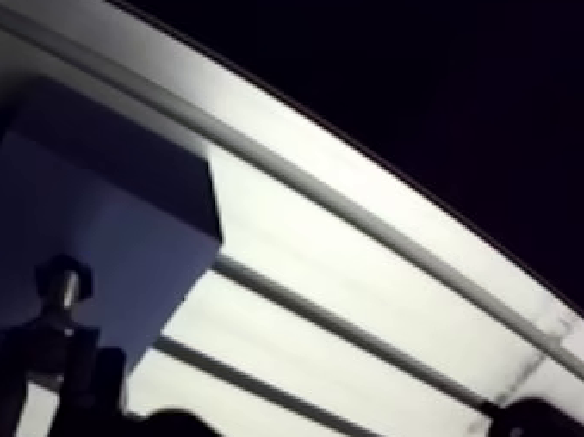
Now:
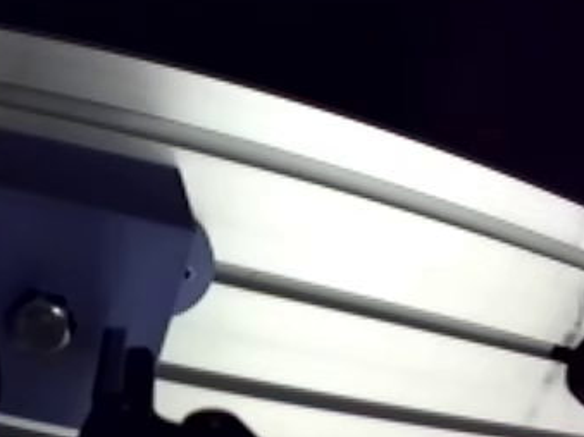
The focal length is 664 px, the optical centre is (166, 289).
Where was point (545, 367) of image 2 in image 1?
[472, 416]
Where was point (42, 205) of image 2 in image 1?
[94, 183]
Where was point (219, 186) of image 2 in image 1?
[237, 185]
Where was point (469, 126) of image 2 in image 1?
[473, 196]
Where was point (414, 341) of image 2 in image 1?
[366, 364]
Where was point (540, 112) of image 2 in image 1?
[539, 202]
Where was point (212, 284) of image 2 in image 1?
[208, 271]
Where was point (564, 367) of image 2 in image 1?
[489, 421]
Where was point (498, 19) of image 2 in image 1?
[531, 112]
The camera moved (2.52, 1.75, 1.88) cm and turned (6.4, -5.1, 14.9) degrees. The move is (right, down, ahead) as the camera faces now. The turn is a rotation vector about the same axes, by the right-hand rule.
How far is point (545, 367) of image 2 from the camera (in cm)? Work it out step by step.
Match in image 1: (472, 416)
Lens distortion: too large to triangulate
Estimated depth: about 29.6 cm
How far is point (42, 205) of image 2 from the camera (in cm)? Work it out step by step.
Match in image 1: (94, 183)
Lens distortion: small
With the camera's turn undone = (94, 183) rotated by (-6.4, 5.1, -14.9) degrees = (138, 272)
Disparity in x = 138 - 42 = 96 px
Pixels from centre = 138 - 166 = -28 px
Depth = (focal length * move right - pixels from centre * move ahead) / disparity = (664 * 2.52 - (-28) * 1.88) / 96 = (1673.28 - (-52.64)) / 96 = 1725.92 / 96 = 18.0 cm
